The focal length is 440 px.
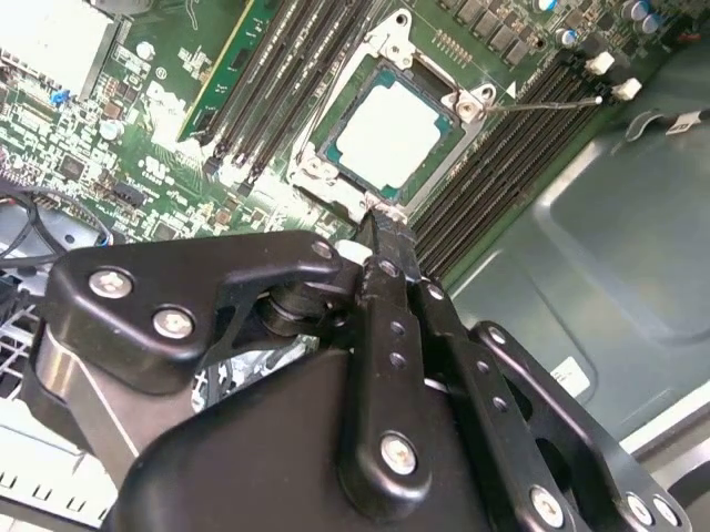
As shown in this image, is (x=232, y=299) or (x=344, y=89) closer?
(x=232, y=299)

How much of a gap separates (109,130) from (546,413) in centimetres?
23.4

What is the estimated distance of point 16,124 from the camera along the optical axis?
0.227 meters

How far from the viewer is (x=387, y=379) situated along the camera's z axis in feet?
0.247

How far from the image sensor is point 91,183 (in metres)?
0.243

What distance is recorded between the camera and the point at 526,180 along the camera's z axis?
0.243 metres

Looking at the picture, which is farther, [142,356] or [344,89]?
[344,89]

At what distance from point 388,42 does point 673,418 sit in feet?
0.616

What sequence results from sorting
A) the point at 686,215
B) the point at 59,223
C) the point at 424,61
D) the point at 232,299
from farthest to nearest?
the point at 59,223 > the point at 424,61 > the point at 686,215 > the point at 232,299

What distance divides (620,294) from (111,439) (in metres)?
0.180

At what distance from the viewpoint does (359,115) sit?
21.9 cm

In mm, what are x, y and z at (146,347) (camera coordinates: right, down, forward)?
(-30, 12, 63)

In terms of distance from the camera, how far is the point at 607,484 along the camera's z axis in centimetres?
8.4

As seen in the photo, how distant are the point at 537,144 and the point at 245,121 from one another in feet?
0.506

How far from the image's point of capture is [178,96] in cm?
22.2

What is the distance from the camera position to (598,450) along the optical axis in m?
0.092

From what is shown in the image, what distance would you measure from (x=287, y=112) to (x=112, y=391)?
7.36 inches

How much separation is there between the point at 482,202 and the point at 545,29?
90mm

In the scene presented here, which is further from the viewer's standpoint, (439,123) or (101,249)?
(439,123)

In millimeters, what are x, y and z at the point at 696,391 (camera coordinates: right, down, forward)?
(98, 36, 124)

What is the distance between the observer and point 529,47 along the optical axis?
0.212 m

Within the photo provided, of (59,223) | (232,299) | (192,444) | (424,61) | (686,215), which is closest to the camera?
(192,444)

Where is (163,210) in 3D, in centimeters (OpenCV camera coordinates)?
(-10.8, -3.1, 25.1)
